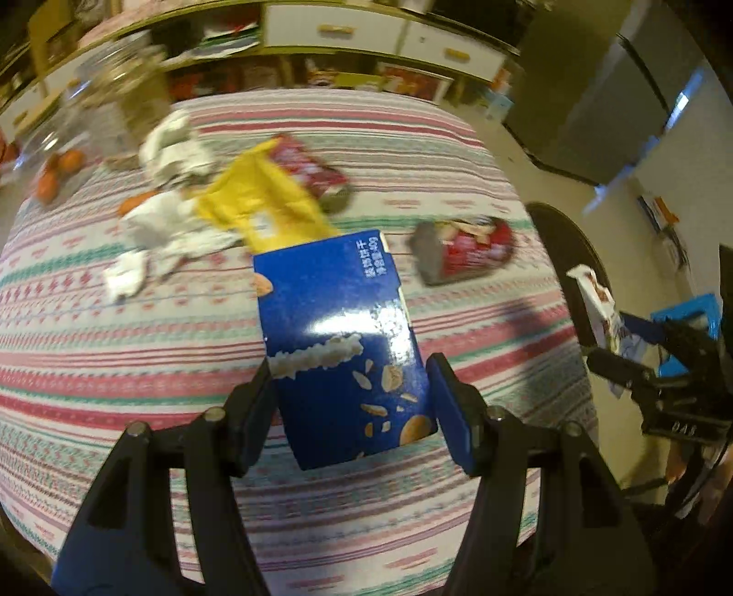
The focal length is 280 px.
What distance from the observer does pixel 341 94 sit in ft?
1.134

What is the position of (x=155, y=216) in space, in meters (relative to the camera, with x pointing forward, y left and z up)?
(0.158, 0.140, 0.050)

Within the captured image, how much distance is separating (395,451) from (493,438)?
0.416 feet

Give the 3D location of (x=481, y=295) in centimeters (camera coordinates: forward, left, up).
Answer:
(23.9, -11.7, -0.7)

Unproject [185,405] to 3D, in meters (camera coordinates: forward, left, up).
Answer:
(0.154, 0.114, -0.079)

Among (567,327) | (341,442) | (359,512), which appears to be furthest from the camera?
(567,327)

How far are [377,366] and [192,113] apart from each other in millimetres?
384

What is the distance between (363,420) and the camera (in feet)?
0.318

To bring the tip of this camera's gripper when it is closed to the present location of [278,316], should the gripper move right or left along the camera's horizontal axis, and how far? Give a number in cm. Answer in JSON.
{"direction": "left", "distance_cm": 2.9}

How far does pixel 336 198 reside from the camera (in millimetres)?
220

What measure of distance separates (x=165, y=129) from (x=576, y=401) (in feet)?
1.659

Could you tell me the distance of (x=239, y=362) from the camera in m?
0.177

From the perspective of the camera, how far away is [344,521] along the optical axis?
0.141 meters

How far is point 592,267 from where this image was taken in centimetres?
38.1

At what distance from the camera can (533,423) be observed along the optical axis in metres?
0.193

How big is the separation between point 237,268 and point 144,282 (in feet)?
0.272

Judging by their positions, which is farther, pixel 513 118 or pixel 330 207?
pixel 513 118

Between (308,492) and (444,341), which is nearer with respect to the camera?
(308,492)

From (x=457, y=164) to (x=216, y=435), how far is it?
1.201 feet

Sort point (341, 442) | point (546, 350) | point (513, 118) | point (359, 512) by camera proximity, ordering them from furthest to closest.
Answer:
point (513, 118), point (546, 350), point (359, 512), point (341, 442)

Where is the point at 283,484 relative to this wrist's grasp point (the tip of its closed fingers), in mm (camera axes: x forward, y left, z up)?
(17, 46, -94)

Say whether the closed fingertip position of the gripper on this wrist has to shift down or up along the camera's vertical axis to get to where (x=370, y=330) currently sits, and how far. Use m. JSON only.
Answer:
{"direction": "up", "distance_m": 0.019}

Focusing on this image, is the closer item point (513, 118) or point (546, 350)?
point (546, 350)

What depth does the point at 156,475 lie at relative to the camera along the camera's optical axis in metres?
0.051

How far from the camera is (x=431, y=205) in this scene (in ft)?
0.906

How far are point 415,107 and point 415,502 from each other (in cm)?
48.3

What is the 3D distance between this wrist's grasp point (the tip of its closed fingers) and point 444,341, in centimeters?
11.0
